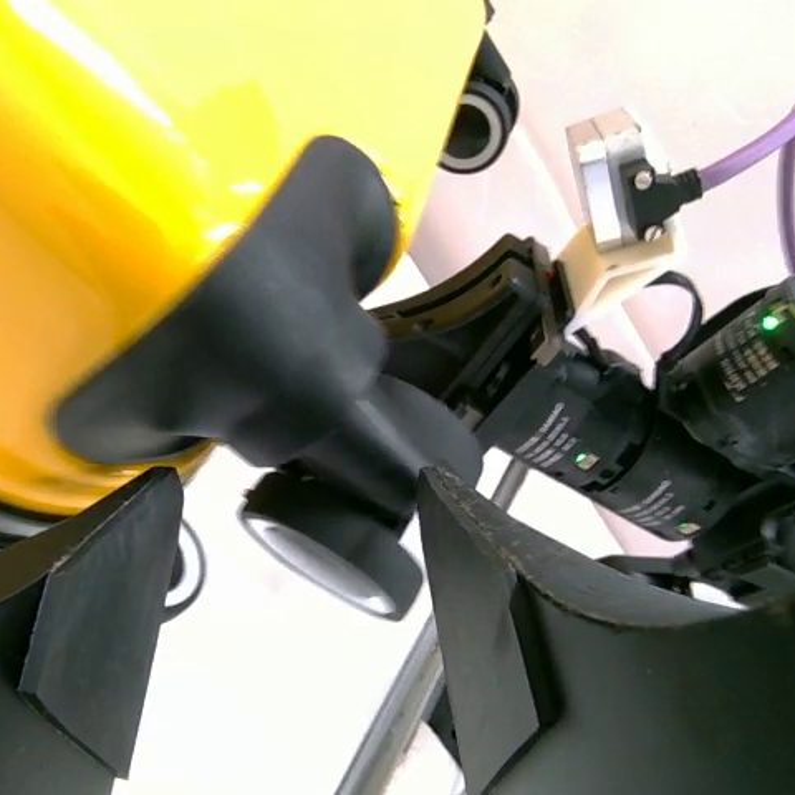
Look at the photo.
Which side of the black wheel mount located at column 265, row 356, left or right in the camera view, faces away from the green light located at column 774, row 322?

left

If the wrist rolled 180 degrees so the camera is upside down, would the green light located at column 774, row 322 show up to the left or right of the black wheel mount located at column 265, row 356?

left

With equal real widths, which would appear wider in the image: the green light located at column 774, row 322 or the black wheel mount located at column 265, row 356?

the black wheel mount

If the green light located at column 774, row 322 gets picked up only if it is not closer to the camera than the black wheel mount located at column 265, row 356, does the green light located at column 774, row 322 get picked up?

yes

